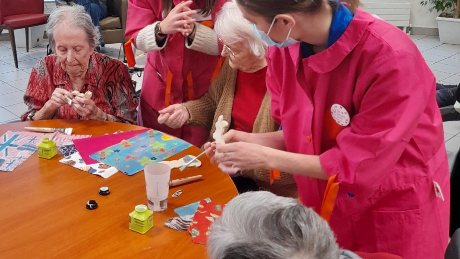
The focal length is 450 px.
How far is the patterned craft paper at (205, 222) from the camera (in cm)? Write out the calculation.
Endpoints: (213, 201), (194, 242)
True span ~ 14.7 cm
Apparent span = sqrt((213 - 194)**2 + (242 - 201)**2) = 45 px
Distance = focal length * true span / apparent span = 450 * 14.7 / 45 = 147.0 cm
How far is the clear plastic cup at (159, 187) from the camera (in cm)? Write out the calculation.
Endpoints: (158, 162), (157, 212)
True span ~ 16.7 cm
Apparent span = sqrt((158 - 157)**2 + (212 - 162)**2) = 50 px
Distance = focal length * true span / apparent span = 450 * 16.7 / 50 = 150.3 cm
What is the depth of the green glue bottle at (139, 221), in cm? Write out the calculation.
Endpoints: (141, 204), (141, 234)
True span ~ 9.5 cm
Apparent span = 234 - 204 = 30 px
Distance = focal length * true span / apparent span = 450 * 9.5 / 30 = 142.5 cm
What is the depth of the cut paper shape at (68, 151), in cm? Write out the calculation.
Endpoints: (59, 152), (74, 145)
True span ~ 7.2 cm
Apparent span = sqrt((74 - 59)**2 + (152 - 145)**2) = 17 px
Distance = focal length * true span / apparent span = 450 * 7.2 / 17 = 190.6 cm
